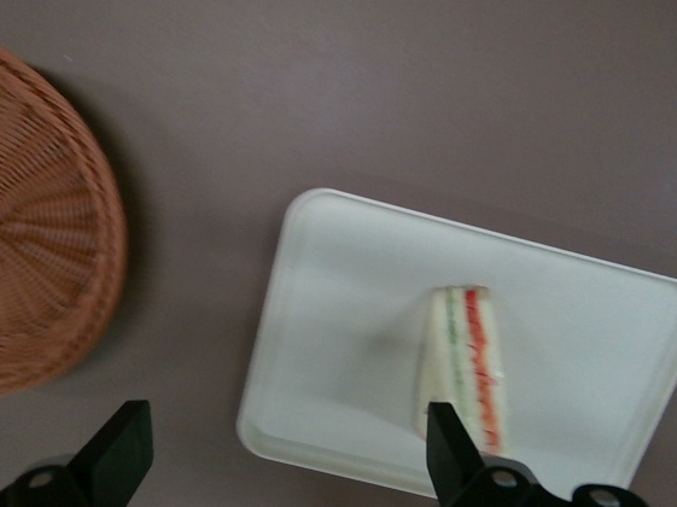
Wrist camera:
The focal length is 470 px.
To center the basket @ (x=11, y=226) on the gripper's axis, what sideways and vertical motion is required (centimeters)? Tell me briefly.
26.1 cm to the left and 3.9 cm up.
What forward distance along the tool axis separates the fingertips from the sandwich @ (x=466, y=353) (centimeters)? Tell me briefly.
Something like 20.7 cm.
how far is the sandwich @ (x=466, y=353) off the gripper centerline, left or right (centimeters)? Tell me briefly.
12.5 cm to the right or so.
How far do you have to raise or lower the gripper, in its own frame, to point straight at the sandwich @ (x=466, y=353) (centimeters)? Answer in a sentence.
Move 6.0 cm down.
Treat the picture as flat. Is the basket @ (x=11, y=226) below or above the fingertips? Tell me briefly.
In the picture, the basket @ (x=11, y=226) is above the fingertips.
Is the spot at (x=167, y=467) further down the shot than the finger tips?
Yes.
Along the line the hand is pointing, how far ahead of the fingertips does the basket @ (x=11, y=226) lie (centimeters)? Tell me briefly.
Roughly 25.2 cm.
